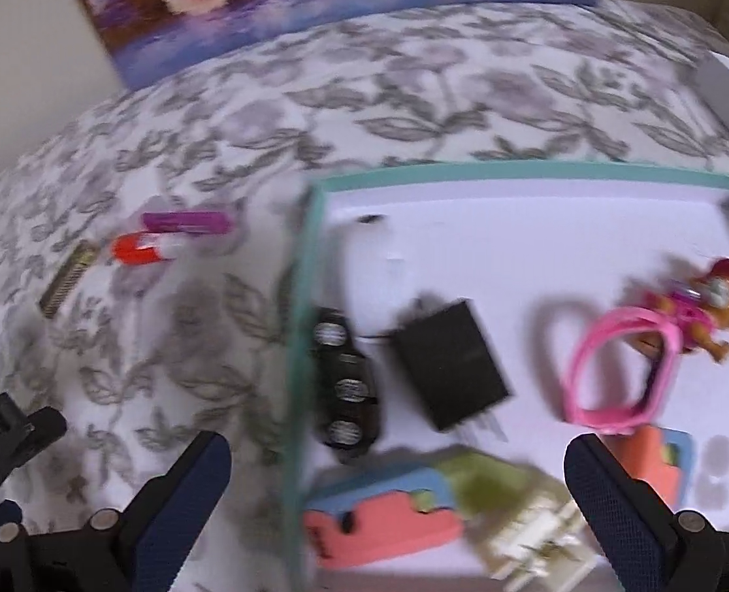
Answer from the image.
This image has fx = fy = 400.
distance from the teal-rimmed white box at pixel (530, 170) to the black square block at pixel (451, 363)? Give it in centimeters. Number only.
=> 12
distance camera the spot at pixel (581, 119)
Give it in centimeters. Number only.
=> 25
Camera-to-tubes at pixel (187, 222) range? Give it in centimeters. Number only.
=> 27
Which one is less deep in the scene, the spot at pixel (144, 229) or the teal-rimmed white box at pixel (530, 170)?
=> teal-rimmed white box at pixel (530, 170)
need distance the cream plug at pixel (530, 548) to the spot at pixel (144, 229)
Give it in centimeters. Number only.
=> 33
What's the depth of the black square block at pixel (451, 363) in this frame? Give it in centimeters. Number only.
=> 17
